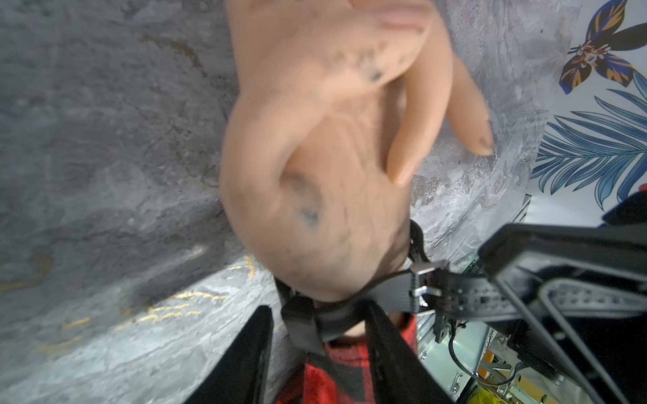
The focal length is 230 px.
Operator: Which way is the red plaid sleeve at (333, 379) from the hand, and how far along each of the hand's axes?
Robot: right: 0.8 centimetres, then down: 4.9 centimetres, then forward: 0.2 centimetres
